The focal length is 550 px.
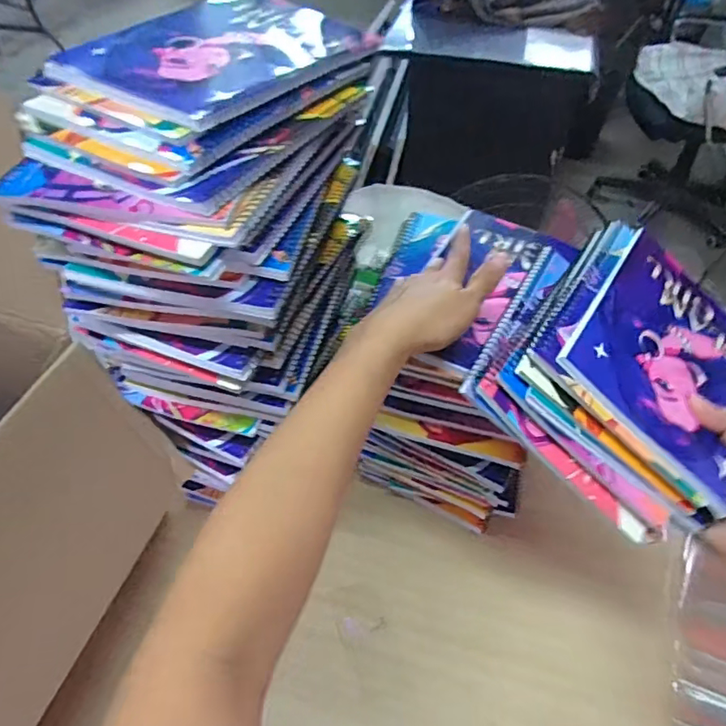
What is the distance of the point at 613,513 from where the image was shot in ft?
1.191

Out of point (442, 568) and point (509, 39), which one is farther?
point (509, 39)

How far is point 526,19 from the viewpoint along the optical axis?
217.8 cm

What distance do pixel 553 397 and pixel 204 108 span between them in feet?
0.924

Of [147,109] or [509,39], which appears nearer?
[147,109]

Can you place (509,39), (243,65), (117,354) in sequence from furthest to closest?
(509,39) > (117,354) > (243,65)

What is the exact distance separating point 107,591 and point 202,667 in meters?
0.271

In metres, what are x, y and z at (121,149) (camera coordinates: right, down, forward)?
(-0.146, -0.129, 0.337)

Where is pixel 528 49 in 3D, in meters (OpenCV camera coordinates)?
(0.636, -1.203, 2.115)

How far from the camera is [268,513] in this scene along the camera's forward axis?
0.273 meters

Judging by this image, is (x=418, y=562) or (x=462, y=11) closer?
(x=418, y=562)

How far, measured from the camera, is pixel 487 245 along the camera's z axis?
0.533 meters

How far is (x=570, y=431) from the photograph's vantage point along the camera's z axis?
0.360 metres

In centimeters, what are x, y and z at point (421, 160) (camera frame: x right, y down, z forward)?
(26.0, -89.9, 244.5)

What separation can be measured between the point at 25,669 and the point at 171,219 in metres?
0.343

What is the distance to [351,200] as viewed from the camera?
2.931ft

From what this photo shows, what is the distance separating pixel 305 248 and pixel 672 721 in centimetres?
55.0

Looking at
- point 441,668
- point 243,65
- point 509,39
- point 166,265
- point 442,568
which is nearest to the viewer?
point 166,265

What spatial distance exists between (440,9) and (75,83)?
2309mm

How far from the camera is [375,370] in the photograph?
0.343 metres

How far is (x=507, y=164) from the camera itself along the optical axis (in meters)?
2.335

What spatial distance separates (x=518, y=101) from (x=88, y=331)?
7.221 ft

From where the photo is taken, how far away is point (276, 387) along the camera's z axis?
0.423 m
